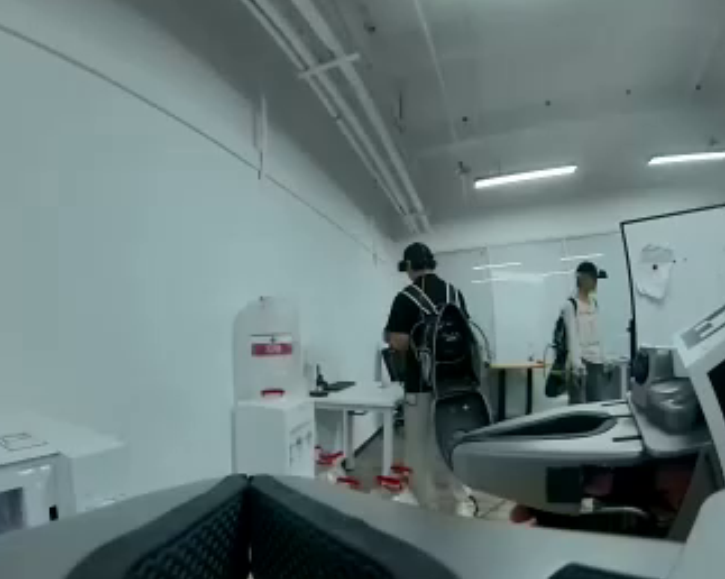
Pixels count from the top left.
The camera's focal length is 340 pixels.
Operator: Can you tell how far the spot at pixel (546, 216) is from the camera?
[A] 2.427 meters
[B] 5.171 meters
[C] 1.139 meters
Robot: [B]
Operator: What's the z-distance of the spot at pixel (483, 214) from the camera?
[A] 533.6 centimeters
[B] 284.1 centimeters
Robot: [A]
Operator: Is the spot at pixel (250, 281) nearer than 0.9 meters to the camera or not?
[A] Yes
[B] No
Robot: [B]
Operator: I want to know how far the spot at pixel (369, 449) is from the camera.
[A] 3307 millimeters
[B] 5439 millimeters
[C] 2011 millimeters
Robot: [A]
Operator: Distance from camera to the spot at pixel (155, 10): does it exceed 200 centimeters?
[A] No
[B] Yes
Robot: [A]
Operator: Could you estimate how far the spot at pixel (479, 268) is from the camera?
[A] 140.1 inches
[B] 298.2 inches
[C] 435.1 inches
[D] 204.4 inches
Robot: [D]
